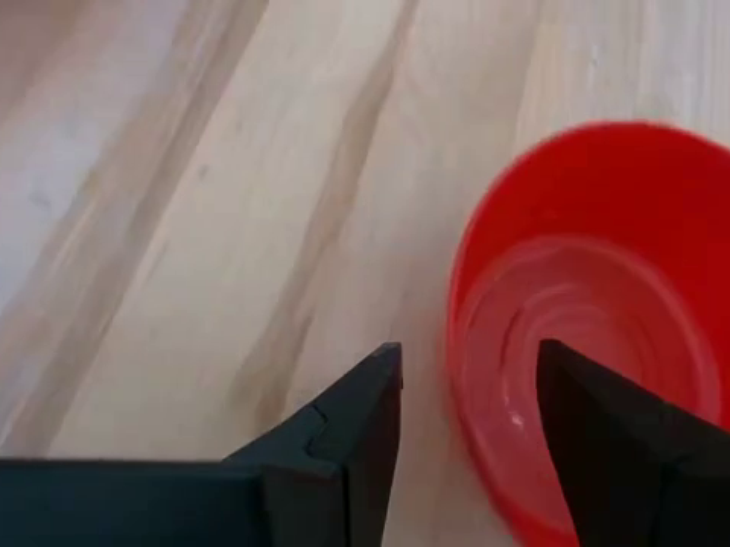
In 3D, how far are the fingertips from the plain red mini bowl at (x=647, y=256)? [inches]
about 3.3 in

